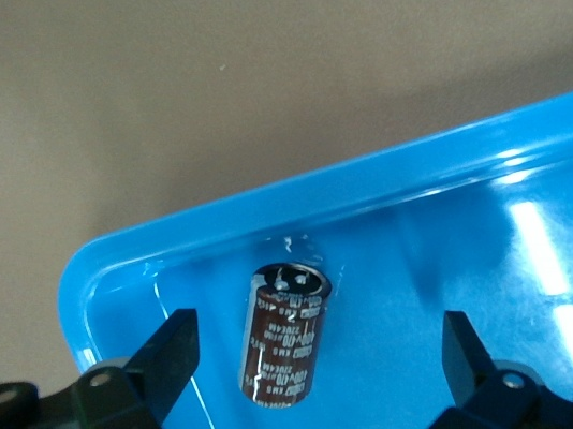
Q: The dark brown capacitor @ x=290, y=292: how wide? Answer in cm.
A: It's about 2.7 centimetres across.
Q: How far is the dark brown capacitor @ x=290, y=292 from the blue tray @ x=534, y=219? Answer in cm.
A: Close to 9.1 centimetres.
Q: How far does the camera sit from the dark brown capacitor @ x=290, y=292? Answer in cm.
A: Depth: 14.6 centimetres.
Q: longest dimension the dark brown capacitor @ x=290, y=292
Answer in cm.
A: Around 5.1 centimetres long.
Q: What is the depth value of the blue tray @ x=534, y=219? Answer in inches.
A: That's 5.8 inches.
